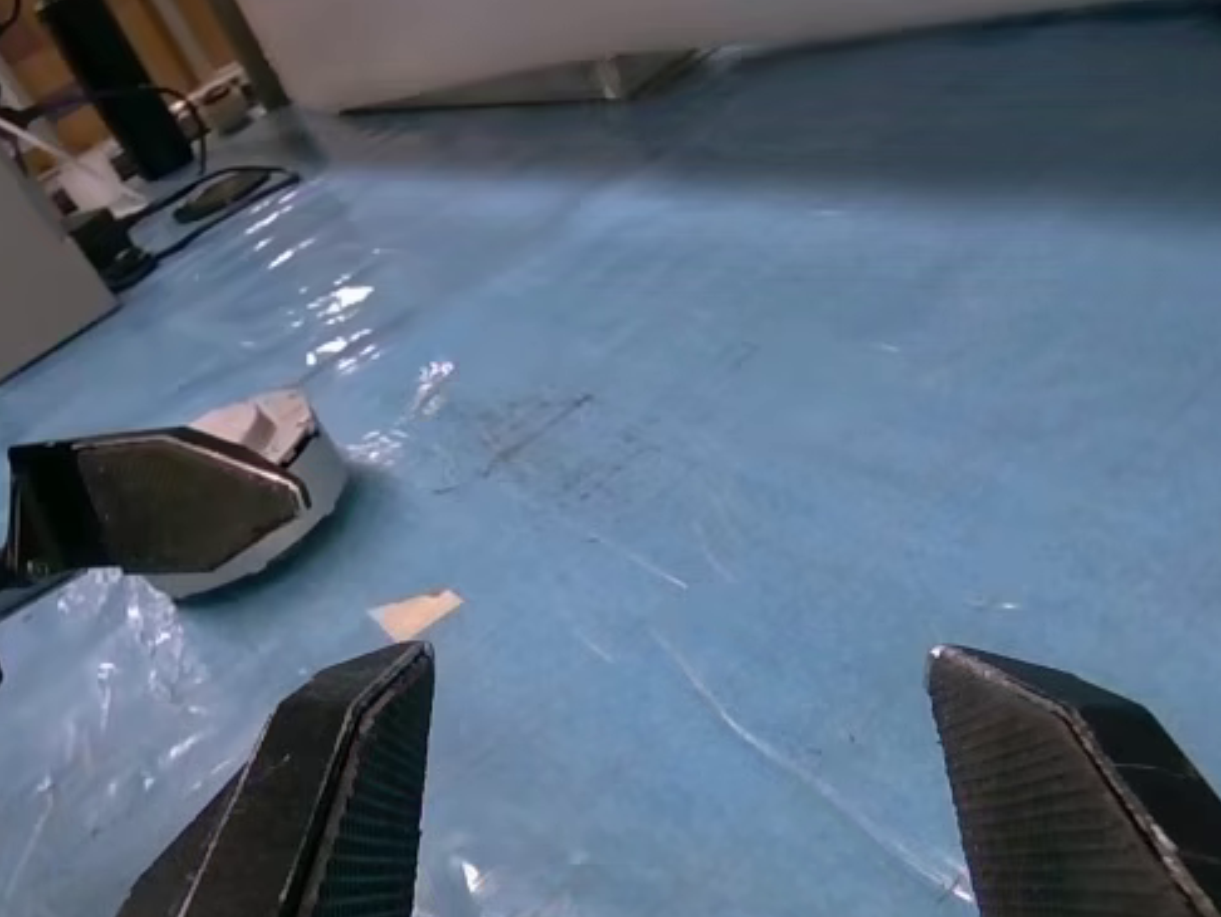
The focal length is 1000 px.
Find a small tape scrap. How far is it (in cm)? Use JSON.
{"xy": [410, 616], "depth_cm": 31.9}
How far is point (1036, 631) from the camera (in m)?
0.222
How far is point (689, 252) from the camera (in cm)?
46.2
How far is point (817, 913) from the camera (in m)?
0.190
